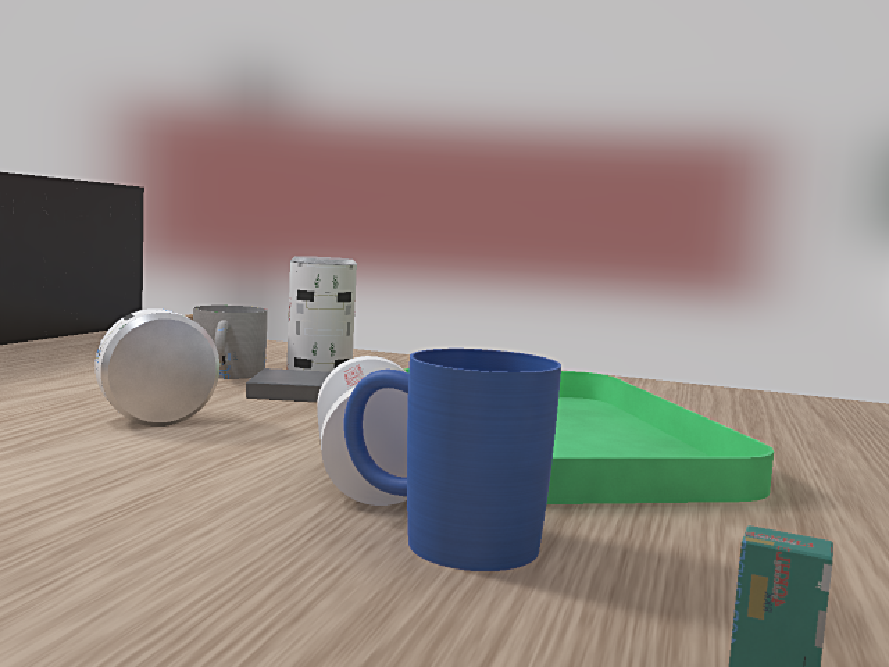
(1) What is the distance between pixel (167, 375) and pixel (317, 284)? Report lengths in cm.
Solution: around 22.8 cm
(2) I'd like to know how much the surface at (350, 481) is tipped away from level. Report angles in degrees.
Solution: around 90°
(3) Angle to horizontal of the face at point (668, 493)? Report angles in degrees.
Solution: around 90°
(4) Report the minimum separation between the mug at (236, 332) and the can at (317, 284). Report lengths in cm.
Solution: around 2.2 cm
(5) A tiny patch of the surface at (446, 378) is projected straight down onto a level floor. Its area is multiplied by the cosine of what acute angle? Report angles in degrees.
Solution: around 90°
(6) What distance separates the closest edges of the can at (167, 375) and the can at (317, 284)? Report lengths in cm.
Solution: around 16.9 cm
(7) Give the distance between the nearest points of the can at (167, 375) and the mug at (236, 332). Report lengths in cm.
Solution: around 11.8 cm
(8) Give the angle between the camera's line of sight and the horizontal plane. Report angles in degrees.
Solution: around 7°
